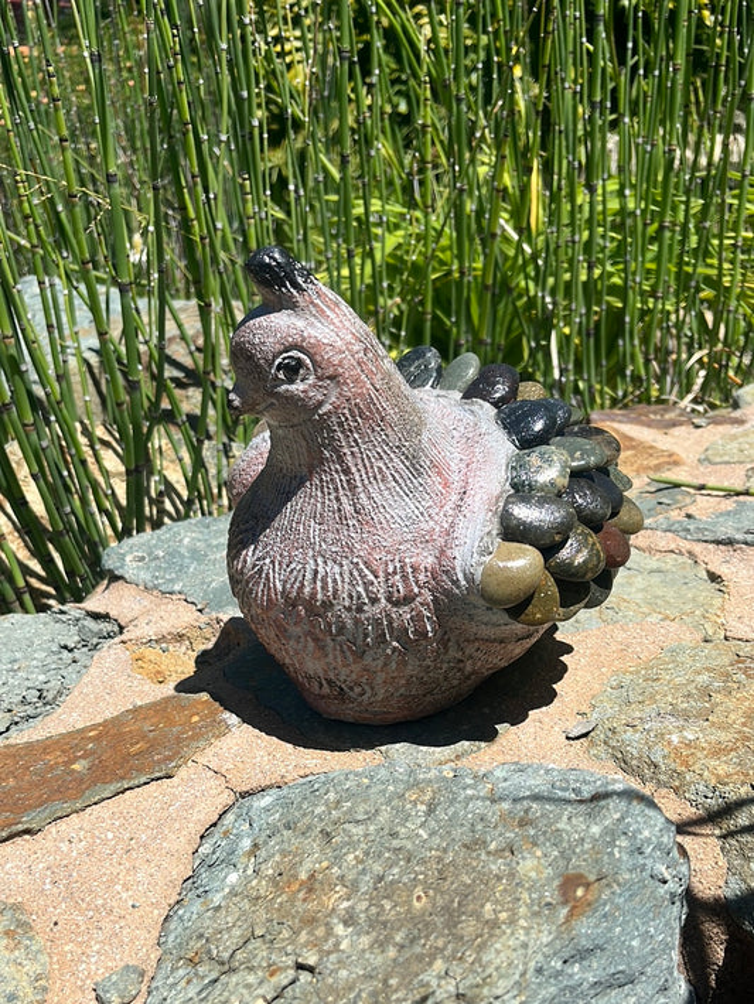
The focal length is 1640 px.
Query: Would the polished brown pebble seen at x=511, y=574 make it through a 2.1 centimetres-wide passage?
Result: no
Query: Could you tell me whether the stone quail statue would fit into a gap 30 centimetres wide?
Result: yes
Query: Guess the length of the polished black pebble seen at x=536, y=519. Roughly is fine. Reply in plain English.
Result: It's about 5 centimetres long.
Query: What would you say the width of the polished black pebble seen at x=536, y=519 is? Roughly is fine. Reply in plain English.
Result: 3 centimetres wide.
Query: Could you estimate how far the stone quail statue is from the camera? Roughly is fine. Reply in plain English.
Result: About 101 centimetres from the camera.
